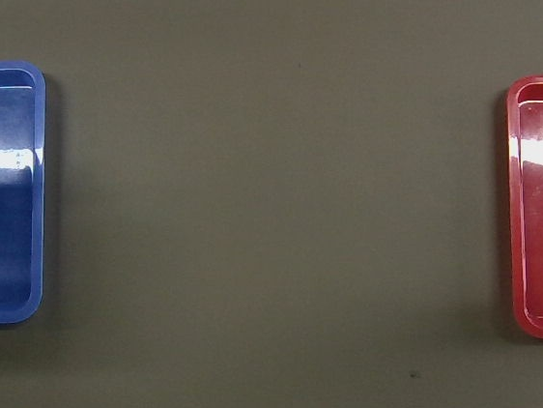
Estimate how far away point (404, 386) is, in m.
0.838
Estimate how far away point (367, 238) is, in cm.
85.5
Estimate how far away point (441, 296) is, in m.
0.846
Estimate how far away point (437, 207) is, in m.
0.856
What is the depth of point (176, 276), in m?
0.849
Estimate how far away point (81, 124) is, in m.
0.877
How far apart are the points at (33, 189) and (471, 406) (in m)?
0.617
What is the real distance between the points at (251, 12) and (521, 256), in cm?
47.4
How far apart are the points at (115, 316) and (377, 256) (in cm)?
34.3
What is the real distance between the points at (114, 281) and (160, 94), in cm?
25.3
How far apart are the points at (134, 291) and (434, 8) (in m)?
0.543
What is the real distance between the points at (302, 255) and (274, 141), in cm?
15.4
